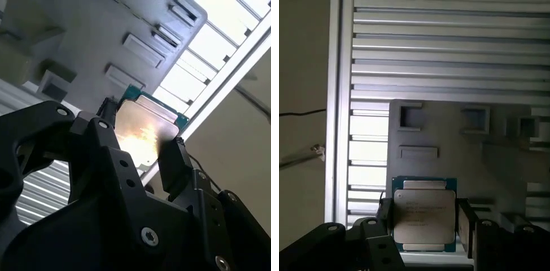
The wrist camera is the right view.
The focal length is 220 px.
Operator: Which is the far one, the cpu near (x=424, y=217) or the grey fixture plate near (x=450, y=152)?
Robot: The grey fixture plate
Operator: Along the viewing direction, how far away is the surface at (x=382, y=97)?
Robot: About 347 millimetres
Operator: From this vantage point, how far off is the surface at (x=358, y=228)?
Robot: About 115 millimetres
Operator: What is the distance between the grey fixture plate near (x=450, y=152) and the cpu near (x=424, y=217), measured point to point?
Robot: About 199 millimetres
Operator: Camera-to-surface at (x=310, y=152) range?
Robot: About 1156 millimetres
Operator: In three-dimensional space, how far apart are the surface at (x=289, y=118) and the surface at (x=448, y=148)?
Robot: About 1085 millimetres
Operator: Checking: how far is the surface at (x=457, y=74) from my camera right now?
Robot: About 348 millimetres
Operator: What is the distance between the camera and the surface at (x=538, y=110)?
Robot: About 352 millimetres
